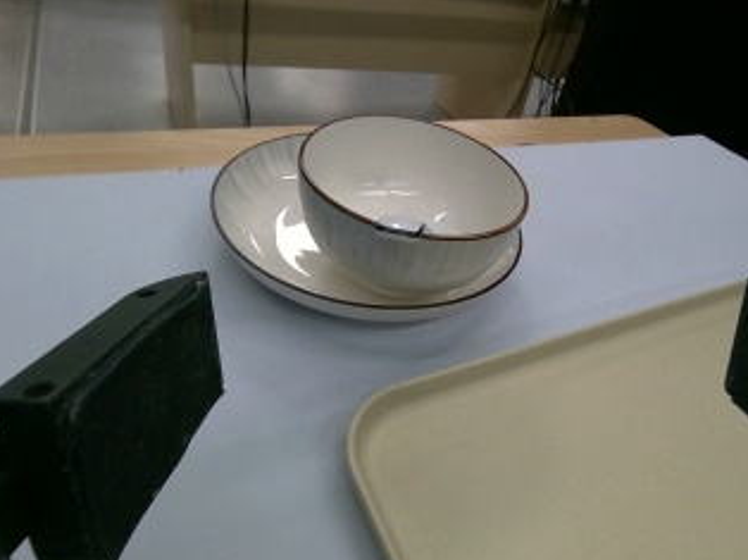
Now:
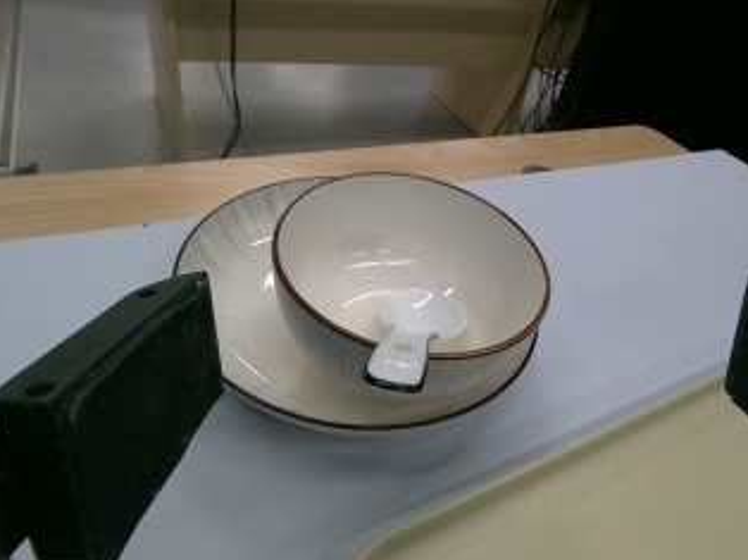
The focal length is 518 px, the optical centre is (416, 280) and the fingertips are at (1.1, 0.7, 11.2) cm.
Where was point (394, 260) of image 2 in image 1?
[398, 191]
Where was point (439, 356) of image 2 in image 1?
[433, 236]
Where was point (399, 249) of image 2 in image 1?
[402, 181]
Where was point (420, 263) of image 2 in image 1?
[419, 194]
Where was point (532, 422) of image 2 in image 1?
[515, 329]
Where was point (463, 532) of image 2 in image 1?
[453, 395]
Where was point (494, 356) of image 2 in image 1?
[480, 244]
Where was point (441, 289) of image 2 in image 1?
[435, 213]
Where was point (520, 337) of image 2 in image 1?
[503, 229]
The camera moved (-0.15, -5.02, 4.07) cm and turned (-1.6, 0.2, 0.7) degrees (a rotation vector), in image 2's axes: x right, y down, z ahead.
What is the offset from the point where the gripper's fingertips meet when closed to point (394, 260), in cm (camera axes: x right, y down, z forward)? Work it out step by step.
Same point in image 1: (398, 191)
Lens distortion: small
Corrected for the turn = (398, 191) rotated by (1.6, -0.2, -0.7) degrees = (395, 176)
Disparity in y = 176 - 260 = -84 px
Pixels from centre = 176 - 280 = -104 px
Depth = (focal length * move down - pixels from centre * move ahead) / disparity = (518 * (-5.02) - (-104) * 4.07) / (-84) = (-2600.36 - (-423.28)) / (-84) = -2177.08 / (-84) = 25.9 cm
Right of the camera = (x - centre x) * depth / focal length = (394 - 416) * 25.9 / 518 = -1.1 cm
Down from the camera = (y - centre y) * depth / focal length = (260 - 280) * 25.9 / 518 = -1.0 cm
Offset = (right, down, depth) - fingertips = (-1.1, -1.0, 25.9) - (1.1, 0.7, 11.2) = (-2.2, -1.7, 14.7) cm
Between the fingers? no
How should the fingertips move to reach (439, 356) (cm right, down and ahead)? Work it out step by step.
Same point in image 1: (433, 236)
Lens distortion: small
Corrected for the turn = (433, 236) rotated by (1.6, -0.2, -0.7) degrees = (431, 221)
Disparity in y = 221 - 356 = -135 px
Pixels from centre = 221 - 280 = -59 px
Depth = (focal length * move down - pixels from centre * move ahead) / disparity = (518 * (-5.02) - (-59) * 4.07) / (-135) = (-2600.36 - (-240.13)) / (-135) = -2360.23 / (-135) = 17.5 cm
Right of the camera = (x - centre x) * depth / focal length = (439 - 416) * 17.5 / 518 = 0.8 cm
Down from the camera = (y - centre y) * depth / focal length = (356 - 280) * 17.5 / 518 = 2.6 cm
Offset = (right, down, depth) - fingertips = (0.8, 2.6, 17.5) - (1.1, 0.7, 11.2) = (-0.3, 1.9, 6.3) cm
Between the fingers? no
